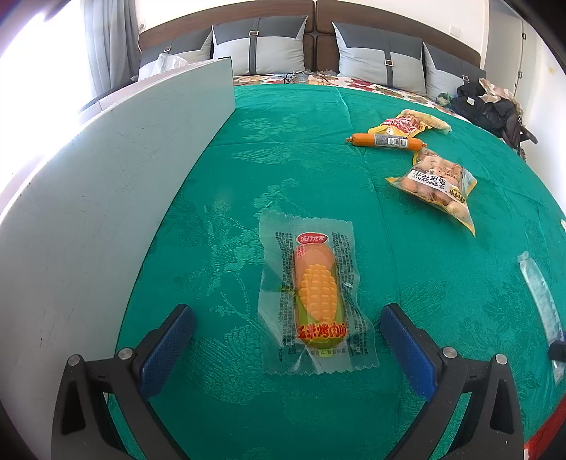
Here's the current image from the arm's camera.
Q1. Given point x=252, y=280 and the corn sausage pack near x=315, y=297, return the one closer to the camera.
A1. The corn sausage pack near x=315, y=297

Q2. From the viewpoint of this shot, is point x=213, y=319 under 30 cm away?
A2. Yes

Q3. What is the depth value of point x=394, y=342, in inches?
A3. 3.5 in

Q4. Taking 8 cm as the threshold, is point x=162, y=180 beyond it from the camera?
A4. Yes

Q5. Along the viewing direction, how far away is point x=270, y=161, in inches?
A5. 8.0 in

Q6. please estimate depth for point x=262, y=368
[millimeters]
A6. 95 mm

